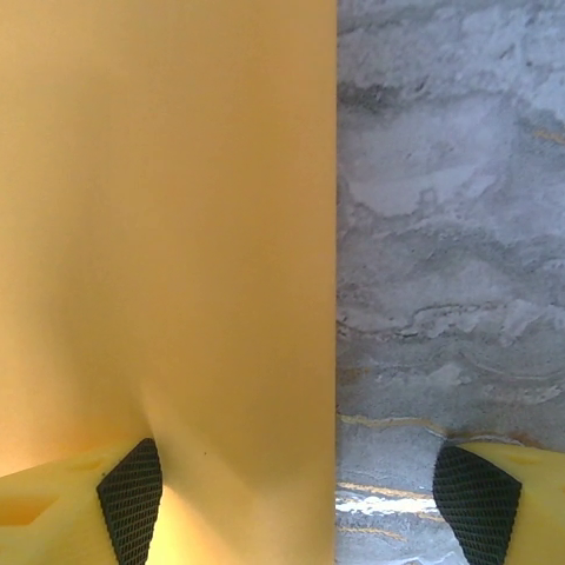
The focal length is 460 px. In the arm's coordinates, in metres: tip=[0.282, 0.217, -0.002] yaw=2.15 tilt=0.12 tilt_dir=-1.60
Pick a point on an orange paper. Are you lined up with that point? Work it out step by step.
Orange paper: pixel (130, 236)
Spot straight below the gripper: (305, 457)
Error right in the image ≈ -0.027 m
Error up in the image ≈ 0.049 m
Image right, in the arm's axes = (cos(yaw), sin(yaw)) = (cos(2.15), sin(2.15)) = (-0.547, 0.837)
Image up, in the arm's axes = (-sin(yaw), cos(yaw)) = (-0.837, -0.547)
Move = error right * image right + error up * image up = -0.027 * (-0.547, 0.837) + 0.049 * (-0.837, -0.547) = (-0.026, -0.049) m
Goal = tip + move = (0.282, 0.217) + (-0.026, -0.049) = (0.256, 0.168) m
Length of the move = sqrt((-0.026)^2 + (-0.049)^2) = 0.055 m
Lined up (within 0.02 m)? 0.055 >= 0.02, so no
